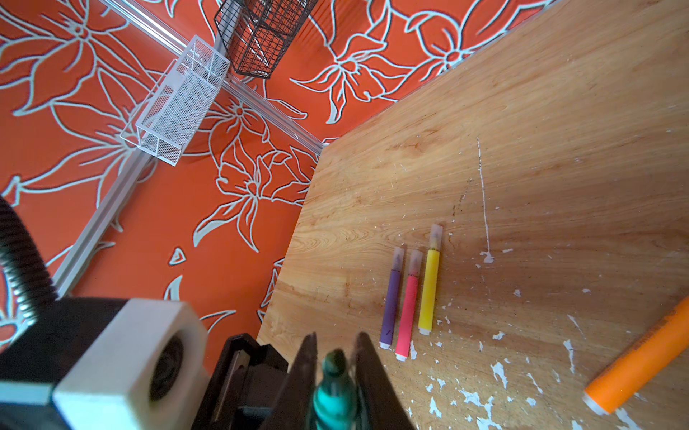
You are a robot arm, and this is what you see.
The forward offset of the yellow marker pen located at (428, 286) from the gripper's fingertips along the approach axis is 0.171 m.
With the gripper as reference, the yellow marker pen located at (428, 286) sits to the right.
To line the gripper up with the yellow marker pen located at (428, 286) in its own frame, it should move 0.121 m to the right and 0.136 m down.
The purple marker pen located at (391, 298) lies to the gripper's right.
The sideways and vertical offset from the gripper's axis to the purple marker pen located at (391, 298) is 0.082 m to the right and 0.177 m down.
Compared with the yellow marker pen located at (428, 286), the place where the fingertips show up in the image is lower.
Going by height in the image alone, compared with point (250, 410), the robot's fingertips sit higher.
